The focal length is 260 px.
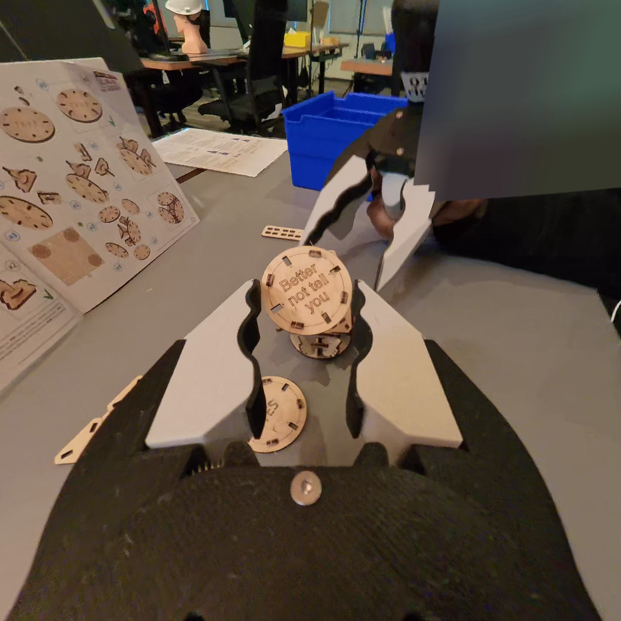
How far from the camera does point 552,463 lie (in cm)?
16.7

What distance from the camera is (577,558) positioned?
13.7cm

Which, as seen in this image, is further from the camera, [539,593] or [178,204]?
[178,204]

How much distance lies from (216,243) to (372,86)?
1.686 m

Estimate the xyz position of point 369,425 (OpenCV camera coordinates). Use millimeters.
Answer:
(16, 31, 71)

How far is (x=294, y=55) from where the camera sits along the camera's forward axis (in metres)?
2.746

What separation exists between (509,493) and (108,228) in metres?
0.332

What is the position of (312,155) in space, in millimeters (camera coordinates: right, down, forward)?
(3, -232, 391)

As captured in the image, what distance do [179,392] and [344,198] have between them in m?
0.207

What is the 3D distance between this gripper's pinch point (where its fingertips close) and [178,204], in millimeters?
265

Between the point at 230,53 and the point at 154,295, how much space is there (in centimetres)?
284.5

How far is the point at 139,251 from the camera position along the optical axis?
0.280 m

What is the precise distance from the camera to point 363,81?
144.5 cm

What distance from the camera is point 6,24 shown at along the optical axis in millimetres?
203

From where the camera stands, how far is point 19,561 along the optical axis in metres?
0.130

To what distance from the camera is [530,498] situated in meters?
0.052

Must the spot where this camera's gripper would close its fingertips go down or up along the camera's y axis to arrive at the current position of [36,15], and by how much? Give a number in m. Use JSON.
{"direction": "up", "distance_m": 0.235}

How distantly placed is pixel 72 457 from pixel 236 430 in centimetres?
16.7

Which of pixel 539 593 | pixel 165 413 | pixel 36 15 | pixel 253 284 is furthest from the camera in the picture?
pixel 36 15

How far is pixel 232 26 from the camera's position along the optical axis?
4967 mm

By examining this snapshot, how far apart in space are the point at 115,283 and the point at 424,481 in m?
0.304

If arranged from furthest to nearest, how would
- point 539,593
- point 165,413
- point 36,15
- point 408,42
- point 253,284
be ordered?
point 36,15
point 408,42
point 253,284
point 165,413
point 539,593

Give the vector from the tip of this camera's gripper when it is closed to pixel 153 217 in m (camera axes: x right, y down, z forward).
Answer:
(-0.178, -0.091, 0.143)

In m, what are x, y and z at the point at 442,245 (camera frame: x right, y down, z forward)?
(0.170, -0.084, 0.336)

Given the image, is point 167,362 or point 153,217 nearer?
point 167,362

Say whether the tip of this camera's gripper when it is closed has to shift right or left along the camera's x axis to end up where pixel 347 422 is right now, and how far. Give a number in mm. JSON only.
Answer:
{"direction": "right", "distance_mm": 24}
